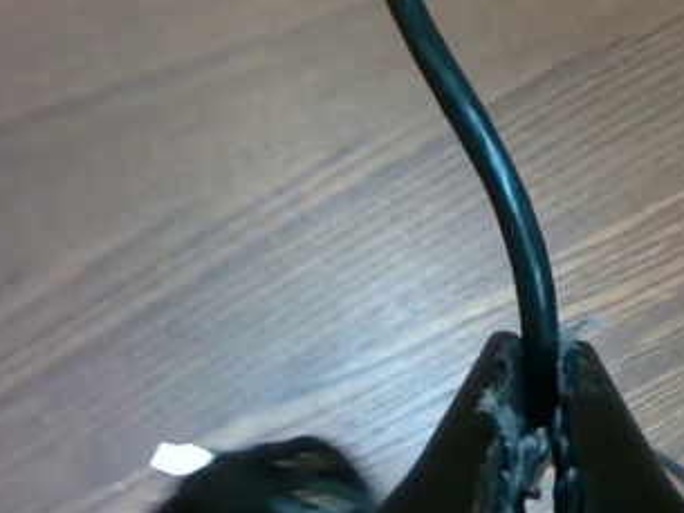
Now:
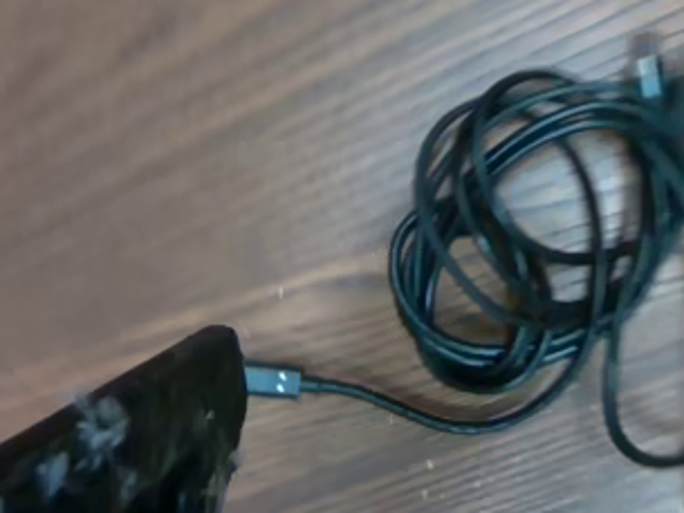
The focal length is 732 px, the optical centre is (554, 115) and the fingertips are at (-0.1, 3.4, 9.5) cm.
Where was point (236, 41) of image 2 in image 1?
[81, 282]
